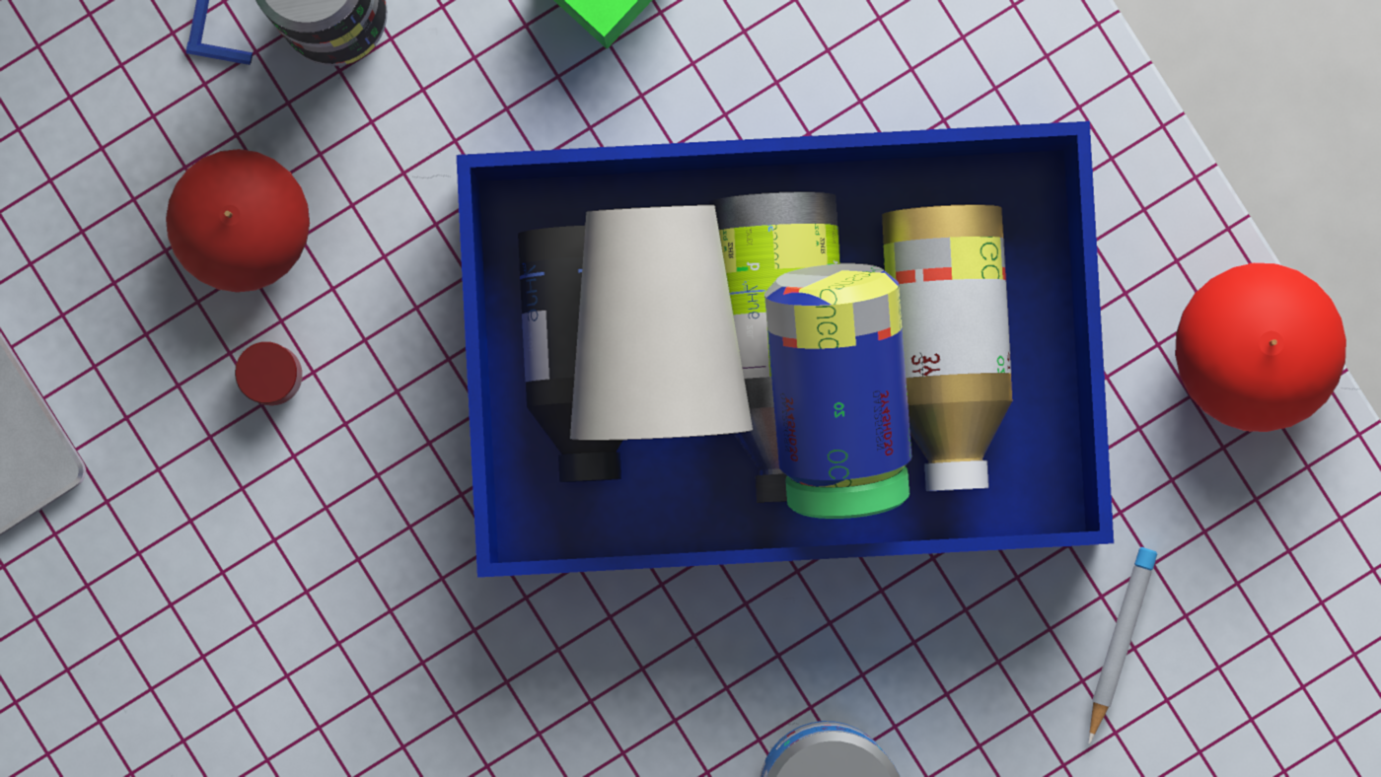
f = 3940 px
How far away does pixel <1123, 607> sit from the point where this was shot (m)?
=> 1.92
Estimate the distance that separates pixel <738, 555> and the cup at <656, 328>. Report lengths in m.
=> 0.12
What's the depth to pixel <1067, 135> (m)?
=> 1.86
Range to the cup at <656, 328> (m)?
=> 1.81
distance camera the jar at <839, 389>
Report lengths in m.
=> 1.81
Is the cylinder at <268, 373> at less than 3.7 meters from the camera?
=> Yep.
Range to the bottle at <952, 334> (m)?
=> 1.87
